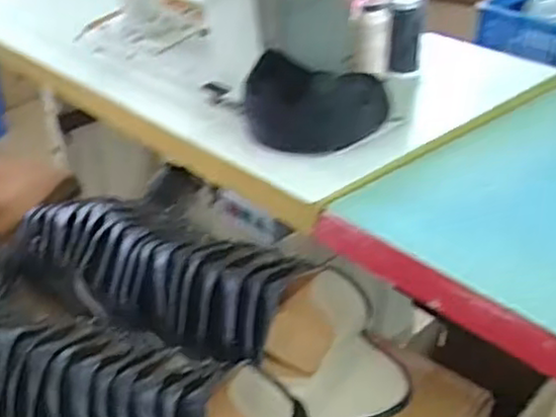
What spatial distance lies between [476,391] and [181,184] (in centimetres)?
67.2

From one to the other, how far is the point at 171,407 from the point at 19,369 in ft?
0.531

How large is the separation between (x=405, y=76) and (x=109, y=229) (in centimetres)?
54.9

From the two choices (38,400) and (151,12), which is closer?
(38,400)

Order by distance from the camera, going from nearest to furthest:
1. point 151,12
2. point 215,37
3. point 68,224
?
point 68,224, point 215,37, point 151,12

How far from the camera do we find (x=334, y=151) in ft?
3.221

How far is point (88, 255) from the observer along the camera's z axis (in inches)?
34.31

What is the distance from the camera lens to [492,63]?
5.023 ft

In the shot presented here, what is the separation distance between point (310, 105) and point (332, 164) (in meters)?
0.084

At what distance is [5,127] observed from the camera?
2.765 meters

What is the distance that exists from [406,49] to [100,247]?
576 millimetres

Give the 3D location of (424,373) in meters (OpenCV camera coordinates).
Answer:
(0.164, 0.189, 0.806)

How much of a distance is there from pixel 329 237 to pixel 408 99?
1.200ft

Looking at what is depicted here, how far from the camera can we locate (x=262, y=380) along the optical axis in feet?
2.344

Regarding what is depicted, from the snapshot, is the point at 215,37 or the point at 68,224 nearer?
the point at 68,224

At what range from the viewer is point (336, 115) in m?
0.977

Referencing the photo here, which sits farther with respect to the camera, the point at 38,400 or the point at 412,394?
the point at 412,394

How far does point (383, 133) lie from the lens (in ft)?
3.252

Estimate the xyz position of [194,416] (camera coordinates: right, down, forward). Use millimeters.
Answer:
(-76, 189, 623)

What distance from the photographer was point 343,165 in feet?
3.171

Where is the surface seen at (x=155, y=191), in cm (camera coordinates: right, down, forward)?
(-22.3, -2.9, 126.8)

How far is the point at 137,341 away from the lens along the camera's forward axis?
74.6 cm

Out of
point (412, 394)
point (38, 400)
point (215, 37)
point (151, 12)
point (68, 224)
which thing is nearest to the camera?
point (38, 400)
